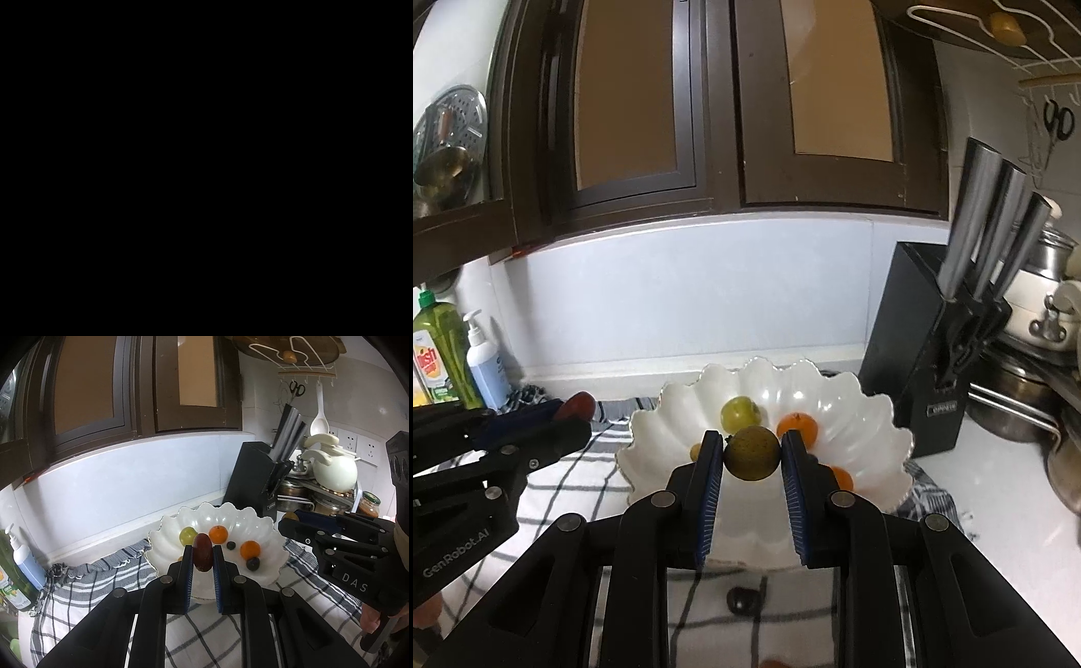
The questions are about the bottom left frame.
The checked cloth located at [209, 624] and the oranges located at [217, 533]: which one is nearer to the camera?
checked cloth
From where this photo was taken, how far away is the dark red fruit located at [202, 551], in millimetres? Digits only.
115
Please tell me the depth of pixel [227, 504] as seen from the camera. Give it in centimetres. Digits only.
42.2
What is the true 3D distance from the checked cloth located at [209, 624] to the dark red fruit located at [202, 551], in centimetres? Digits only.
18.2
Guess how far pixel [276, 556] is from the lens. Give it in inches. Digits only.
11.0
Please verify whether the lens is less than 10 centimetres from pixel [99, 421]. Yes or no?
no
